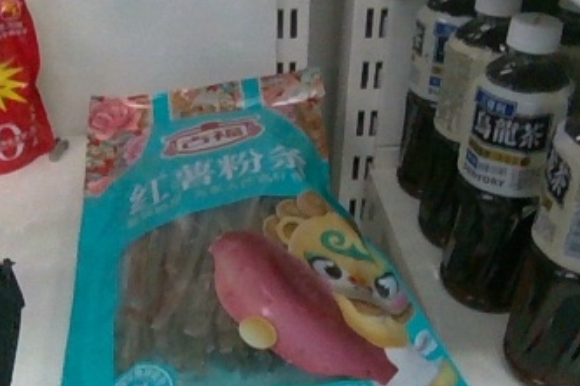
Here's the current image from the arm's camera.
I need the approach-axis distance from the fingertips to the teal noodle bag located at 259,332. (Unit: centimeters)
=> About 17.6 cm
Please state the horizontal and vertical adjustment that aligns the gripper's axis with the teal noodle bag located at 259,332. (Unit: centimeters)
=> Right: 0.3 cm and down: 19.1 cm
